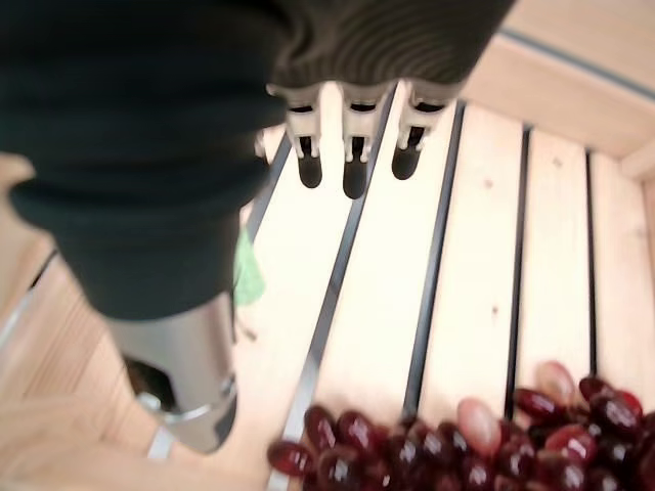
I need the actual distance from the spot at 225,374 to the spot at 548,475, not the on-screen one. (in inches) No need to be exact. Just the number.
6
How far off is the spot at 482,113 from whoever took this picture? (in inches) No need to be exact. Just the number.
13
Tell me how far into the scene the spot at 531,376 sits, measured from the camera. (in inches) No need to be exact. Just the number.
9
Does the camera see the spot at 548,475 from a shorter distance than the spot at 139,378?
no
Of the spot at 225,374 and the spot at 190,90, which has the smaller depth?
spot at 190,90
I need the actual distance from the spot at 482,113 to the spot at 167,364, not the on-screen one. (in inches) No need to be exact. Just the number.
14
